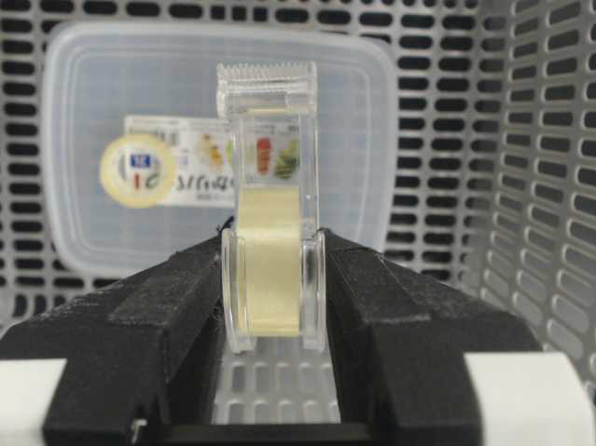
* **dist the spot at x=361, y=236 to the flat translucent box seen at x=94, y=111:** 7in
* **closer: the flat translucent box seen at x=94, y=111 or the spot at x=430, y=205:** the flat translucent box seen at x=94, y=111
* **estimated depth of the spot at x=48, y=297:** 17in
* **the spot at x=361, y=236 z-depth:** 15in
